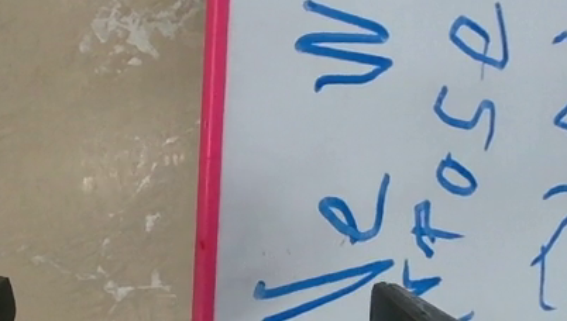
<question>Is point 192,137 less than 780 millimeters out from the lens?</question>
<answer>yes</answer>
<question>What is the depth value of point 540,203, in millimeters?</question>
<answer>about 294 millimeters</answer>
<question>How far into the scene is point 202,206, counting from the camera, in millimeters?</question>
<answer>about 191 millimeters</answer>
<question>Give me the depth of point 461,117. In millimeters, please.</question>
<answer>about 258 millimeters</answer>
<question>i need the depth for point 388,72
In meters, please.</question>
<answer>about 0.233 meters</answer>
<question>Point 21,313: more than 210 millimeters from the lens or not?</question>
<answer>yes</answer>
